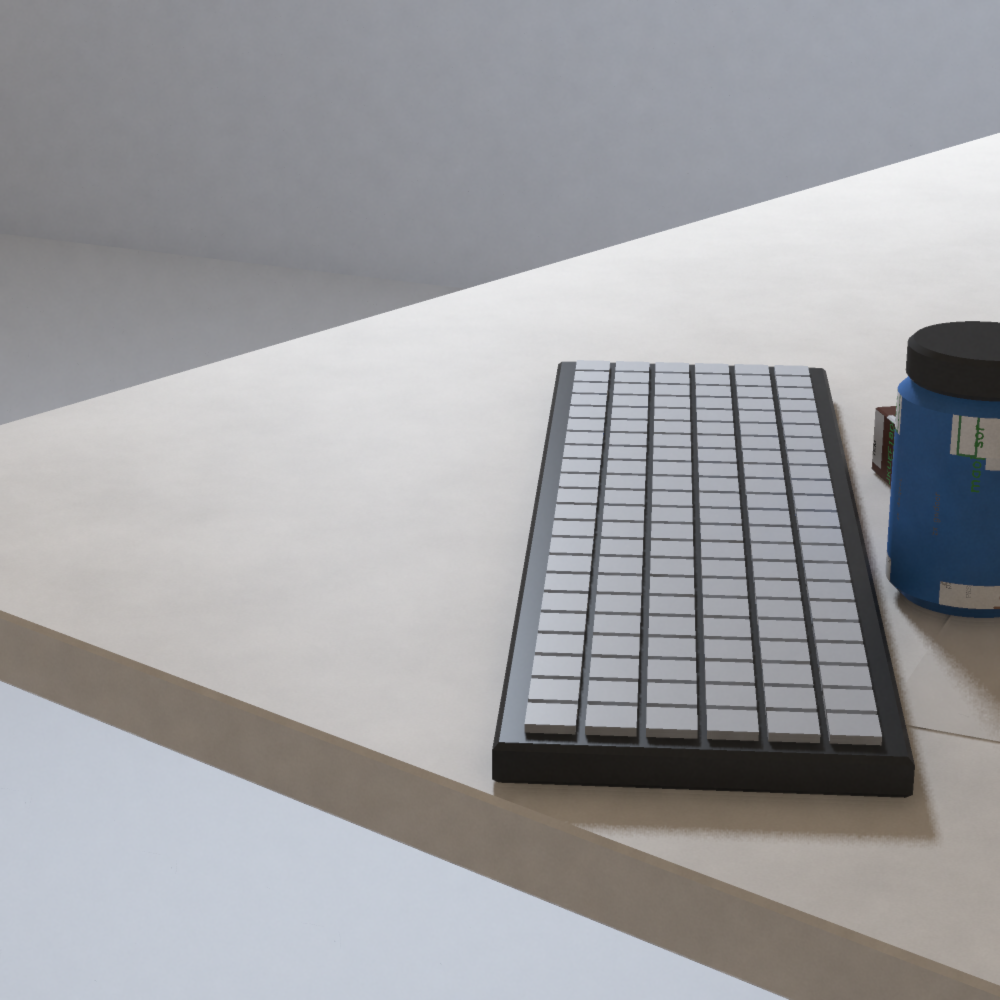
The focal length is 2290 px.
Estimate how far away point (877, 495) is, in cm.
97.3
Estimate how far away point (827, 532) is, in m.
0.880
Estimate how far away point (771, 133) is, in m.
4.640
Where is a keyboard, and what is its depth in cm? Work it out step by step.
Pixel: (698, 593)
Edge pixels: (523, 569), (873, 582)
Size in the image = sqrt((873 - 523)**2 + (582 - 569)**2) = 350 px
True size ~ 12.9 cm
Distance = focal length * true size / size in the image = 2290 * 12.9 / 350 = 84.4 cm
